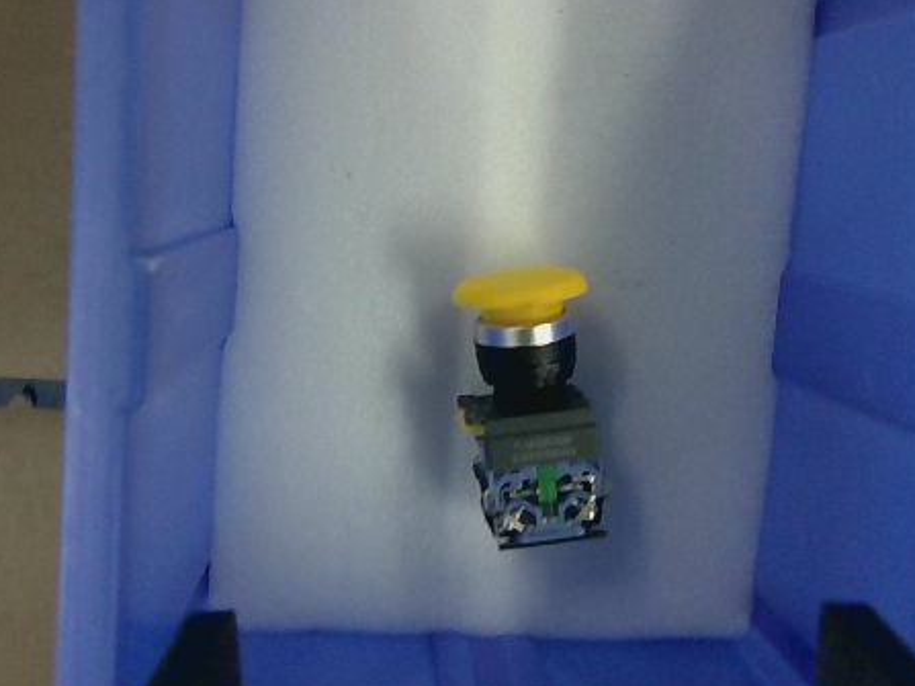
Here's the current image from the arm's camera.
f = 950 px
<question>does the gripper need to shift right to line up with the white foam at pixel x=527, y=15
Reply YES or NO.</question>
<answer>YES</answer>
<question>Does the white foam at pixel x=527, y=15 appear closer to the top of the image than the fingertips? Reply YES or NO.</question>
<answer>YES</answer>
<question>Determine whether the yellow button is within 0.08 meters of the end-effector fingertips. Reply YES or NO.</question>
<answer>NO</answer>
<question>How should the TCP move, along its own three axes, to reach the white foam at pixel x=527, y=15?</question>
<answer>right by 0.010 meters, then up by 0.125 meters, then forward by 0.142 meters</answer>
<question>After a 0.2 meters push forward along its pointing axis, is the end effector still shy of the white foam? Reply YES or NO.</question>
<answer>NO</answer>
